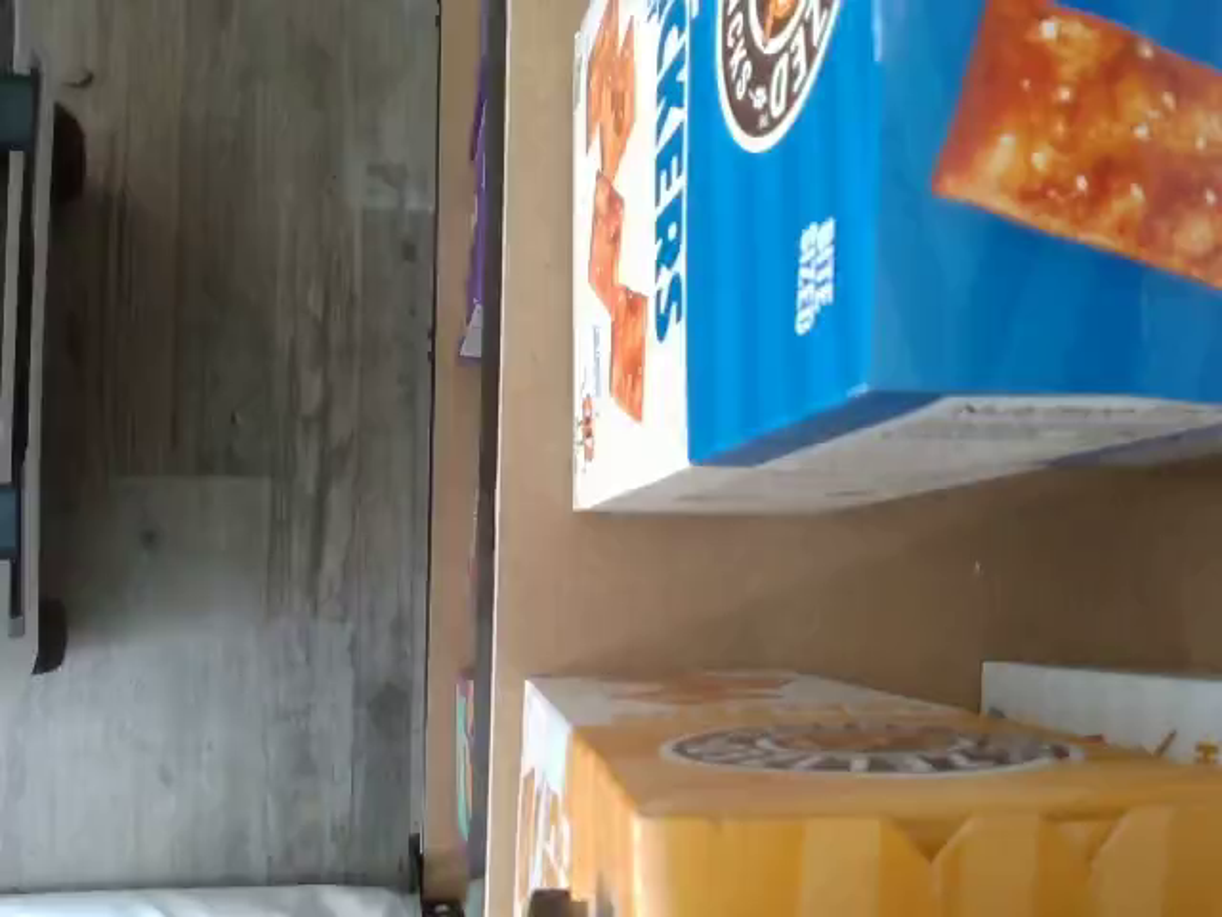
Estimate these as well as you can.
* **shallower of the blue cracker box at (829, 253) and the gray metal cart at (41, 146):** The blue cracker box
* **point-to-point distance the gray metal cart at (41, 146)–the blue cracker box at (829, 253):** 72.3 centimetres
